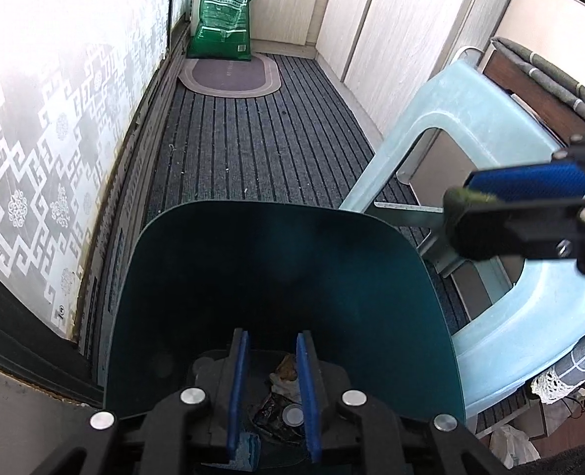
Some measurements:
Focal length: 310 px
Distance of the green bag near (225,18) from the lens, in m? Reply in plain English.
The green bag near (225,18) lies at roughly 0.982 meters from the camera.
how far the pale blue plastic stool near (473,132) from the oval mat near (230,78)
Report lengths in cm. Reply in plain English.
The pale blue plastic stool near (473,132) and the oval mat near (230,78) are 100.3 centimeters apart.
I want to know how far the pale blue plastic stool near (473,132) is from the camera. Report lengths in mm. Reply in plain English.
Measured from the camera, the pale blue plastic stool near (473,132) is 203 millimeters away.
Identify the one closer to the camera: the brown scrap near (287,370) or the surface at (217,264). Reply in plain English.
The brown scrap near (287,370) and the surface at (217,264) differ in depth, and the closer of them is the surface at (217,264).
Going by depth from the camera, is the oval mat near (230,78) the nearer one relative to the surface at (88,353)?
no
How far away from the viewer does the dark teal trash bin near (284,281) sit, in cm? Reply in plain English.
Along the camera's viewing axis, the dark teal trash bin near (284,281) is 31.1 centimeters out.
